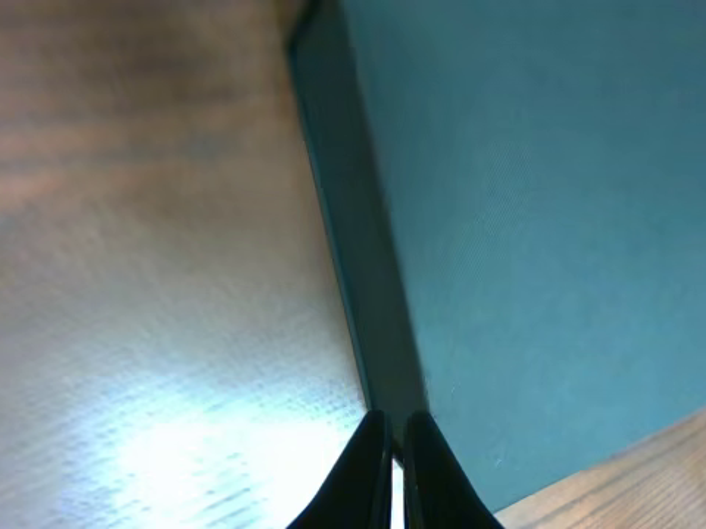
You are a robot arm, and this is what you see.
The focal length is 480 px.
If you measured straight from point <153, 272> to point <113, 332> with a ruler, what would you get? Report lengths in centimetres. 2.8 cm
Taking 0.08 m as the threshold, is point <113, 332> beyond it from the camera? yes
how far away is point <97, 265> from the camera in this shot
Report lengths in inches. 7.5 in
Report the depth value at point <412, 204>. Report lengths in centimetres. 13.5 cm
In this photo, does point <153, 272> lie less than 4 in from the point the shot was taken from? no
